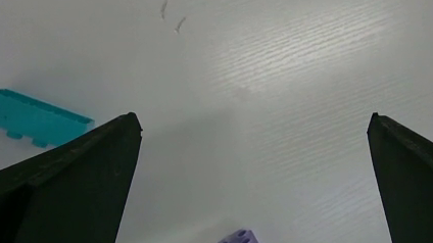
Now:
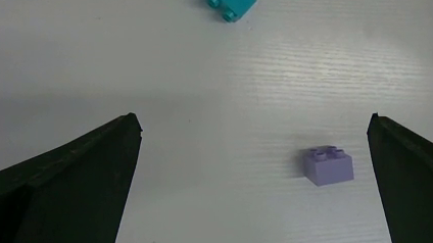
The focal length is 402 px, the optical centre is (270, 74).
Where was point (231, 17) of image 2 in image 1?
hidden
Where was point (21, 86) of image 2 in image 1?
out of view
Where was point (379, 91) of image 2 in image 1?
[276, 151]
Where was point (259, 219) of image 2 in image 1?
out of view
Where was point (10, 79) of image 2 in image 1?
out of view
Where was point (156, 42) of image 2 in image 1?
out of view
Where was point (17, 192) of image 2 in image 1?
on the gripper
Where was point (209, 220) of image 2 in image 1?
out of view
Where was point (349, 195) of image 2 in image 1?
out of view
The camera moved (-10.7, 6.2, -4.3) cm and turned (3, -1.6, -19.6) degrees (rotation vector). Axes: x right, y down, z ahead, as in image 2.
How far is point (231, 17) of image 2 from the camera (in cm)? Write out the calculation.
In image 1: hidden, so can't triangulate
Estimated depth ≈ 30.7 cm
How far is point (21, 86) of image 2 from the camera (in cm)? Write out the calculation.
In image 1: out of view, so can't triangulate
Estimated depth ≈ 29.5 cm
